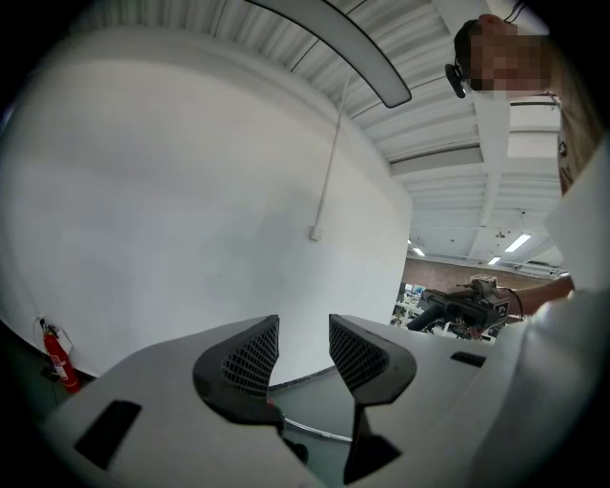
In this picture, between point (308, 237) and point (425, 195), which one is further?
point (425, 195)

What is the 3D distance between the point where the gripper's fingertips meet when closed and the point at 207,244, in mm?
716

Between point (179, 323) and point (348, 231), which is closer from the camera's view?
point (179, 323)

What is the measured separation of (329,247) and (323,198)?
1.195 feet

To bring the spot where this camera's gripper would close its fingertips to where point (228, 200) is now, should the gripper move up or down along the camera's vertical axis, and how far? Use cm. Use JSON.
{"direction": "up", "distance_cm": 28.2}

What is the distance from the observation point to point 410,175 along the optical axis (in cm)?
146.1

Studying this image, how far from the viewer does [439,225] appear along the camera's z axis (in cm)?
259.0

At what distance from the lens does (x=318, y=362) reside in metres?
1.135

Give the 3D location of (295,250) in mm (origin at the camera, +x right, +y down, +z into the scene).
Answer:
(-62, 32, 918)

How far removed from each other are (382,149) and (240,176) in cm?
168.7

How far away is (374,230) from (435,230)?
9.579 ft

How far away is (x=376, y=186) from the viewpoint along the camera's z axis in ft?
4.655

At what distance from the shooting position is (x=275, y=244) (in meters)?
0.837

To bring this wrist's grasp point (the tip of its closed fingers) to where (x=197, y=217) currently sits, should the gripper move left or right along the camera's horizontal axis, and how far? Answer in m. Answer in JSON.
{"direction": "left", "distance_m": 0.526}

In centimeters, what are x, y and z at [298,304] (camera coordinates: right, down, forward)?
(-4.7, 41.4, 96.0)

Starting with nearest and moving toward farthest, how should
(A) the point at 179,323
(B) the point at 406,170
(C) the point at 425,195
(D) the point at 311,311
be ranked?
(A) the point at 179,323, (D) the point at 311,311, (B) the point at 406,170, (C) the point at 425,195

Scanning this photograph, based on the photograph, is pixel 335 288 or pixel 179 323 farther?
pixel 335 288

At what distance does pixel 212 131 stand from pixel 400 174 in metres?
1.952

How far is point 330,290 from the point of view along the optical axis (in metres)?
1.121

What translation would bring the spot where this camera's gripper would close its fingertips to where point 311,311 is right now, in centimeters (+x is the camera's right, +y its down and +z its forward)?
(3.4, 44.4, 91.7)

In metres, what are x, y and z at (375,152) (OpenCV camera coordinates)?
(0.804, -1.072, 1.408)

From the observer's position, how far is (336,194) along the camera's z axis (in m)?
1.086

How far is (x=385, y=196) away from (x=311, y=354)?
72.46 inches

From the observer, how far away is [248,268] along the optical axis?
756 millimetres

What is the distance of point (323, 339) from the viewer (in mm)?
1135

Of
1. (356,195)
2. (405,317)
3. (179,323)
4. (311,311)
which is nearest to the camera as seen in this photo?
(179,323)

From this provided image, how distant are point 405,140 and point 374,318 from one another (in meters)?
2.160
